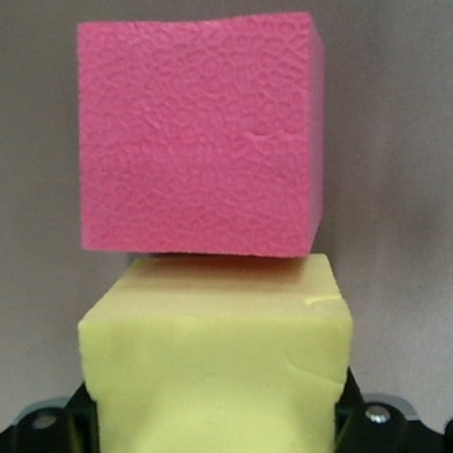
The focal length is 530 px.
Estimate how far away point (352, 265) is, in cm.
18.1
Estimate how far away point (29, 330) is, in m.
0.220
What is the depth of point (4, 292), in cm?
22.2
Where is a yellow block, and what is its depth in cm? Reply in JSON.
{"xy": [217, 357], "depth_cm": 11.8}
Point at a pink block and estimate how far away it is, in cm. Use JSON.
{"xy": [200, 114], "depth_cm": 12.8}
